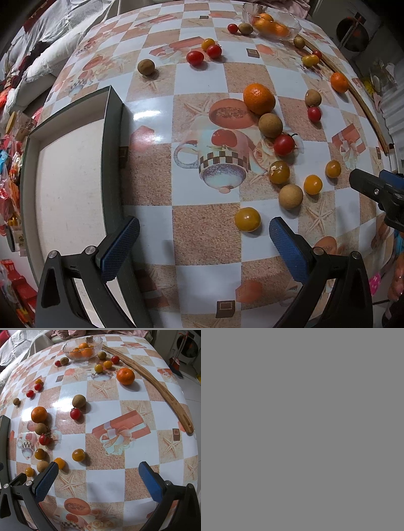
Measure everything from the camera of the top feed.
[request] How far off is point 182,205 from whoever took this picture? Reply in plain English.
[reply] The range from the camera to point 182,205 is 14.6 centimetres.
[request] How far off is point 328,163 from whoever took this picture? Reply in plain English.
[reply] The range from the camera to point 328,163 is 14.1 centimetres.
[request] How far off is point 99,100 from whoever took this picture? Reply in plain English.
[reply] The range from the camera to point 99,100 is 14.8 centimetres.
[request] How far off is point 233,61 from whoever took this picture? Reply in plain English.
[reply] The range from the camera to point 233,61 is 18.1 centimetres.
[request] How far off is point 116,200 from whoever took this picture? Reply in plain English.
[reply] The range from the camera to point 116,200 is 13.3 centimetres.
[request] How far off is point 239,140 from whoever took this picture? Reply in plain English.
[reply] The range from the camera to point 239,140 is 15.7 centimetres.
